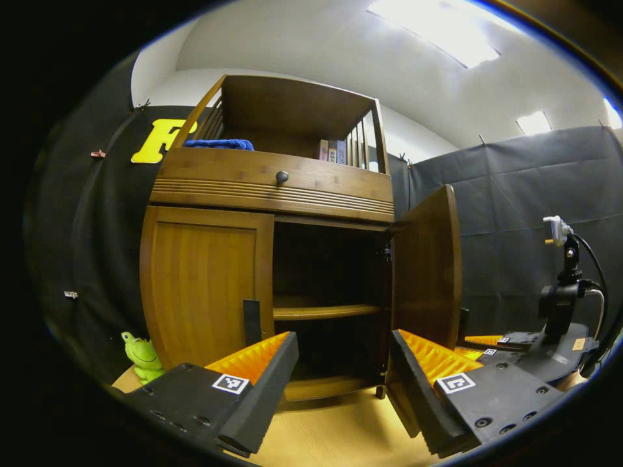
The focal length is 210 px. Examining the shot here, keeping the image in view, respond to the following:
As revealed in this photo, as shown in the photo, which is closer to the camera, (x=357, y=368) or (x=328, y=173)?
(x=328, y=173)

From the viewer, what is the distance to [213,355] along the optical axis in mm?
326

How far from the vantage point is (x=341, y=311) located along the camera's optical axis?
1.402 feet

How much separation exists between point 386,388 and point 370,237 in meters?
0.511

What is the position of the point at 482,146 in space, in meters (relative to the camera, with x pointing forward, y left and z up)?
(0.871, -1.052, 0.650)

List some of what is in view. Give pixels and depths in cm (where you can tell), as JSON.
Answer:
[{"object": "round knob", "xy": [281, 176], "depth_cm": 40.7}, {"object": "blue cloth", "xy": [219, 143], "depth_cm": 44.0}, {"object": "green frog toy", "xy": [142, 353]}]

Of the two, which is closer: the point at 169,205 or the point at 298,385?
the point at 169,205

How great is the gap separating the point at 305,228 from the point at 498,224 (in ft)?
3.416

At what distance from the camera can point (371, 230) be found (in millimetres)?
471

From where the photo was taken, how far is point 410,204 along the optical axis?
4.533 feet

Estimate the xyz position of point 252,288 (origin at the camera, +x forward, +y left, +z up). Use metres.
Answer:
(0.376, 0.117, -0.119)

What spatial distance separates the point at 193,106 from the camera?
83.2cm

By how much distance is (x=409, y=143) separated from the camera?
6.348 ft

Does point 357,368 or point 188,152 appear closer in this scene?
point 188,152

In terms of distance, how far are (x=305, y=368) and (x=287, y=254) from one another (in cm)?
47.3

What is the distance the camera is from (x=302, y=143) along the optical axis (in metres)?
0.881

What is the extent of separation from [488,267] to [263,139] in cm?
134.7

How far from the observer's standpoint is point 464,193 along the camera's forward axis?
987 mm
